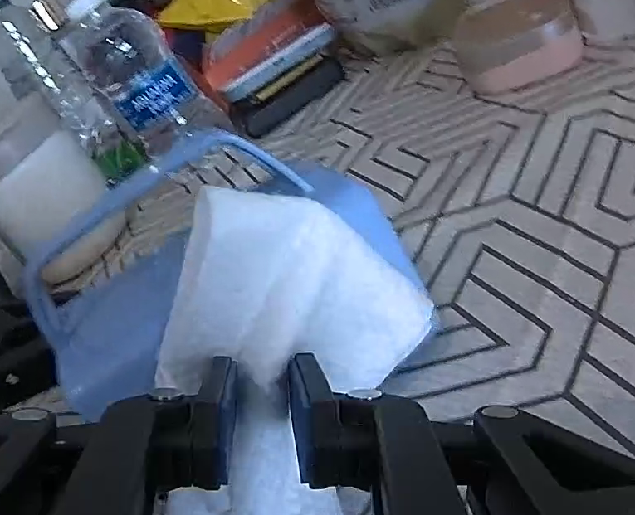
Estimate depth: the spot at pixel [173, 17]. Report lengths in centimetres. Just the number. 46.6
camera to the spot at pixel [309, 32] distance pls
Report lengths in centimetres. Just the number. 45.0
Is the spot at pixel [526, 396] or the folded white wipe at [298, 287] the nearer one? folded white wipe at [298, 287]
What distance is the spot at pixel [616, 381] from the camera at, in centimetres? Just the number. 16.0
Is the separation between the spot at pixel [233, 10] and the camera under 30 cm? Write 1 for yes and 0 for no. 0
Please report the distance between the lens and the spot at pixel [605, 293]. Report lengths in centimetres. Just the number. 18.5
